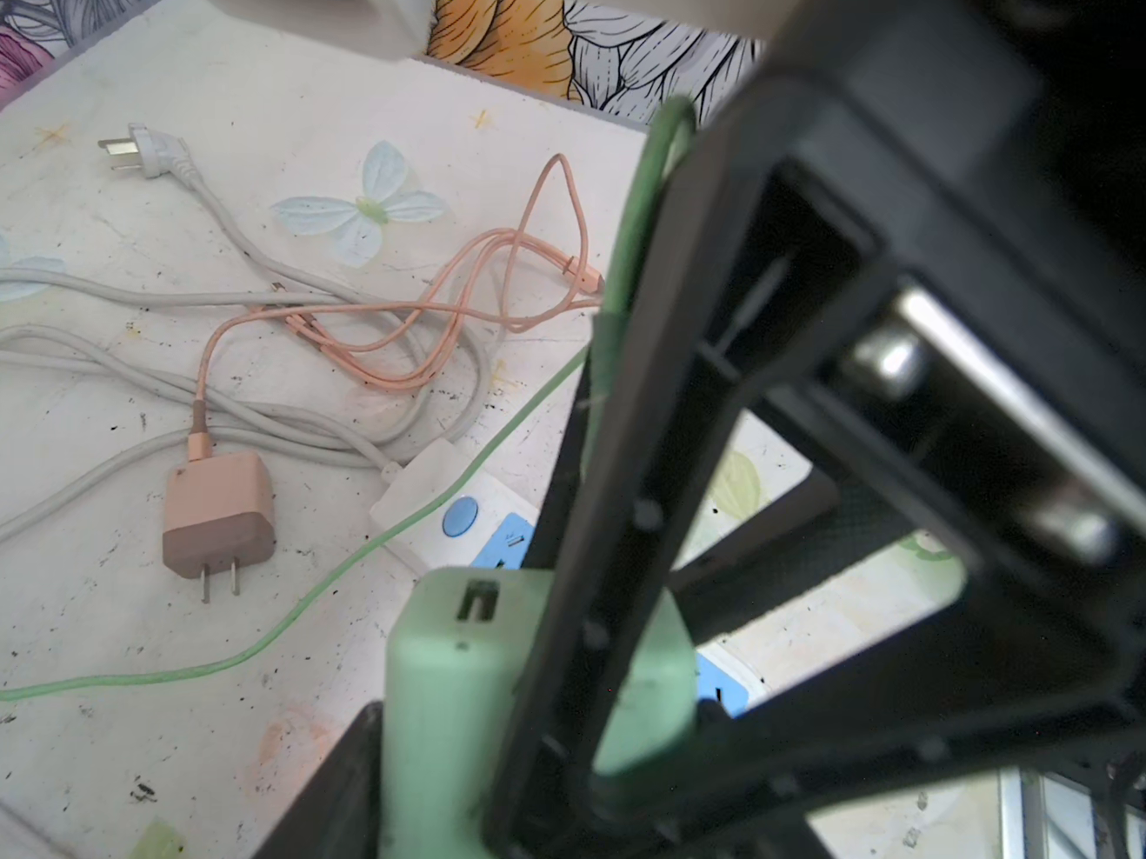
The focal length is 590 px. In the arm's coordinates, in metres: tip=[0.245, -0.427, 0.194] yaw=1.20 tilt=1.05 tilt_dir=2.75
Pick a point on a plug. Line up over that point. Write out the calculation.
Plug: pixel (218, 497)
Where the gripper would land: (538, 743)
Offset right in the picture ≈ -0.141 m
Offset up in the picture ≈ 0.108 m
Picture right, in the arm's axes = (cos(yaw), sin(yaw)) = (cos(1.20), sin(1.20)) = (0.362, 0.932)
Picture up, in the arm's axes = (-sin(yaw), cos(yaw)) = (-0.932, 0.362)
Move = offset right · picture right + offset up · picture up = -0.141 · (0.362, 0.932) + 0.108 · (-0.932, 0.362) = (-0.152, -0.092) m
New position = tip + move = (0.245, -0.427) + (-0.152, -0.092) = (0.093, -0.519) m
Length of the move = √((-0.152)² + (-0.092)²) = 0.178 m
Lined up already (within 0.02 m)? 0.178 ≥ 0.02, so no
